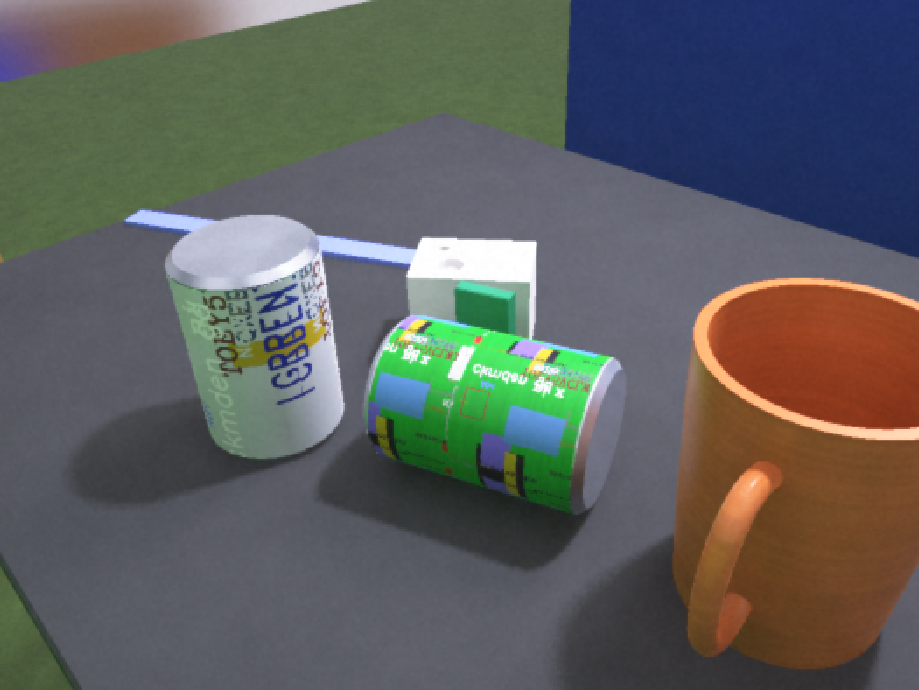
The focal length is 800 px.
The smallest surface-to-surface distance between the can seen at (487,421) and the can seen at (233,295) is 3.5 centimeters.
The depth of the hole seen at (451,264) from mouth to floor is 0.6 centimeters.
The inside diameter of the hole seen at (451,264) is 1.6 centimeters.
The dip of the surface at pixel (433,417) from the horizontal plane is 65°.
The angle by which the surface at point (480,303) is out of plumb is 1°.
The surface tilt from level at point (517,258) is 0°.
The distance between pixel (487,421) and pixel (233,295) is 12.7 centimeters.
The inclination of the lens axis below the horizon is 34°.
